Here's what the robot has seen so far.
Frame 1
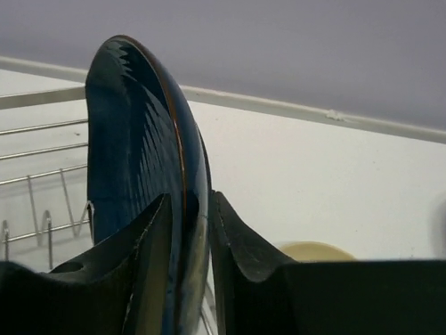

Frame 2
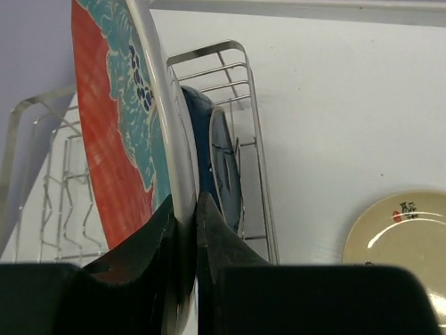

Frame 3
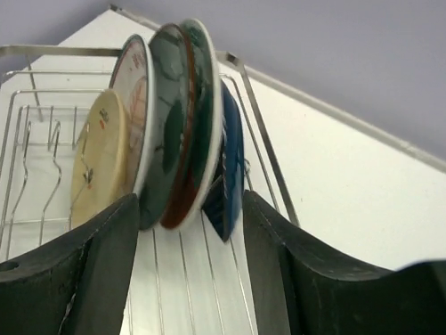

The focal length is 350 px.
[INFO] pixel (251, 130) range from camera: 21.3 inches
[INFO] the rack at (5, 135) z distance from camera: 16.8 inches
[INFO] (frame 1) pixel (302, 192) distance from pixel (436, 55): 10.2 inches
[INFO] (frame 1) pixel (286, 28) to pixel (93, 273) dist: 16.8 inches
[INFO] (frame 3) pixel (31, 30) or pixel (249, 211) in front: pixel (249, 211)
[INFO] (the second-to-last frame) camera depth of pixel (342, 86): 16.7 inches
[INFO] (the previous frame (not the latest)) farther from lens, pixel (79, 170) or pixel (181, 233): pixel (79, 170)
